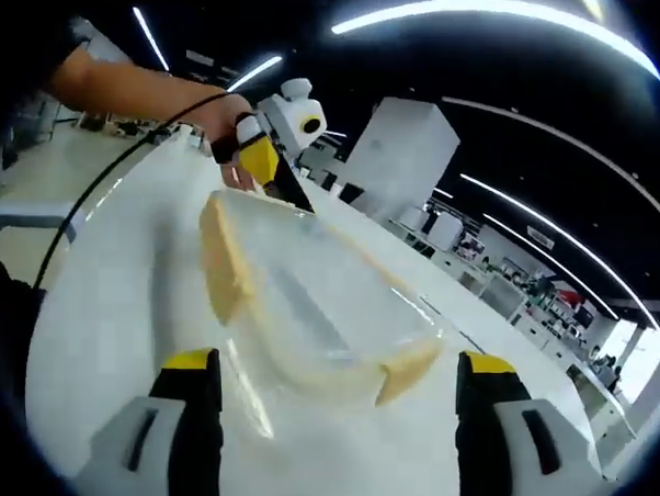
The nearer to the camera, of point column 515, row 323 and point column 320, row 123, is point column 320, row 123.
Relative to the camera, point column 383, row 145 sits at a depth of 3125 millimeters.
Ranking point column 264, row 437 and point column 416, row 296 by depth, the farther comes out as point column 416, row 296.
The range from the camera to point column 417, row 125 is 2767 millimeters.
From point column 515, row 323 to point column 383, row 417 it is 2285 millimeters.
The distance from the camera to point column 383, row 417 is 143 millimeters.
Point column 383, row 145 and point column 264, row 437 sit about 3532 millimeters from each other.
